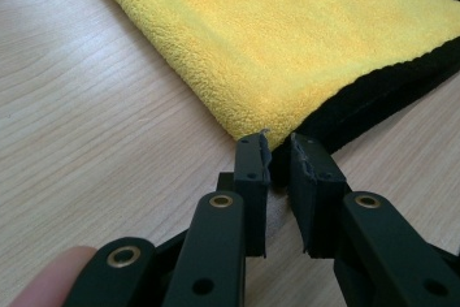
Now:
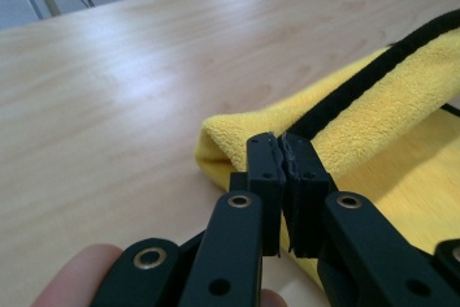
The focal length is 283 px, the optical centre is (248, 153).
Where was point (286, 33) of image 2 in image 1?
out of view
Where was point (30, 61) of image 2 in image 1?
out of view
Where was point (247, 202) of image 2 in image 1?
on the gripper
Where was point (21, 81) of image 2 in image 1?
out of view
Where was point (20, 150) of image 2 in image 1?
out of view
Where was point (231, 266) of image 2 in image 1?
on the gripper
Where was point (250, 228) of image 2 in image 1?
on the gripper
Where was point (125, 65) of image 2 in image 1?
out of view
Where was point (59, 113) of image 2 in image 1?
out of view
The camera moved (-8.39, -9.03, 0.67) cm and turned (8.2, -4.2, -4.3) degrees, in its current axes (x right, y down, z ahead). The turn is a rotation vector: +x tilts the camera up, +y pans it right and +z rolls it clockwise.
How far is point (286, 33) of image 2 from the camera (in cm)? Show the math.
Match in image 1: out of view, so can't triangulate
Depth ≈ 31.2 cm
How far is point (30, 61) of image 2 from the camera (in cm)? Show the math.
Match in image 1: out of view, so can't triangulate
Depth ≈ 26.9 cm
